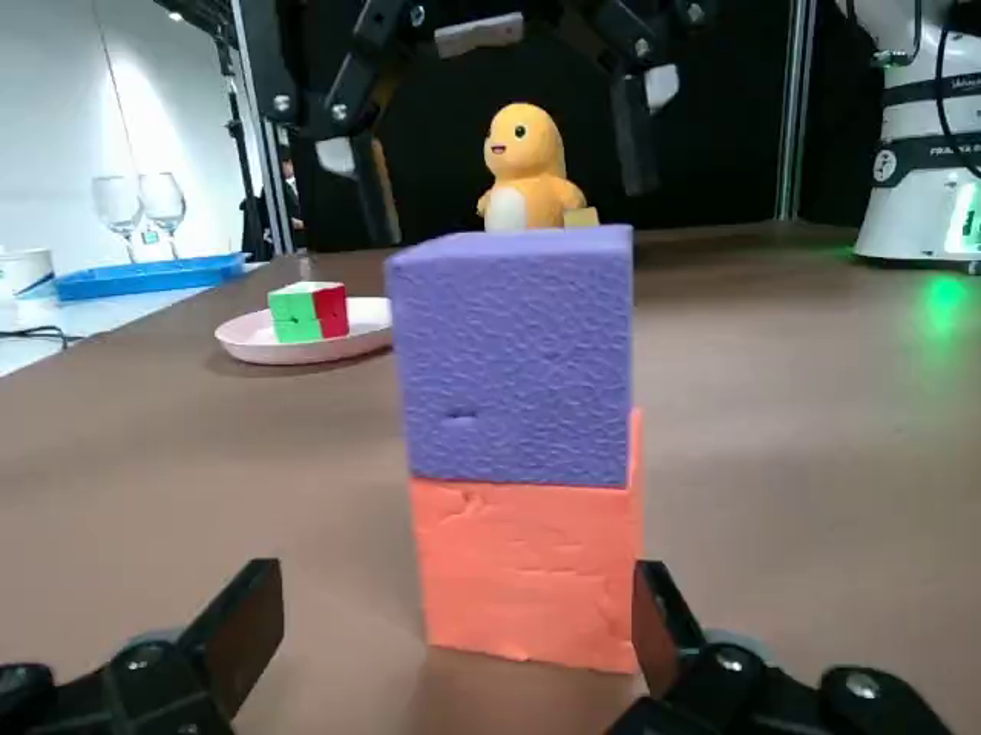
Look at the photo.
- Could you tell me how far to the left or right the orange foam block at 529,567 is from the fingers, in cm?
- right by 1.8 centimetres
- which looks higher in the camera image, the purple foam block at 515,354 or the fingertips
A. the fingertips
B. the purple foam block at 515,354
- B
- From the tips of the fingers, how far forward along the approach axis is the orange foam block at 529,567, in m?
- 0.012 metres
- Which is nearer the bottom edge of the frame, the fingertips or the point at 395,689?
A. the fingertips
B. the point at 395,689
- B
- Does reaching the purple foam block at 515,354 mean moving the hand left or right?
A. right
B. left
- A
